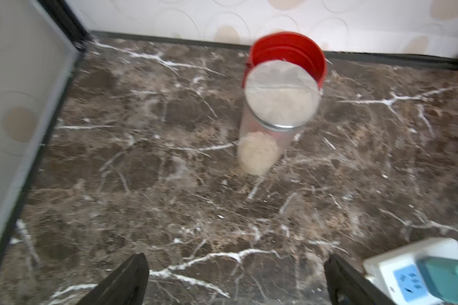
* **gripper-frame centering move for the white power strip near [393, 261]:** 0.211 m to the right, 0.132 m down
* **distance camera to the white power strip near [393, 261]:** 0.241 m
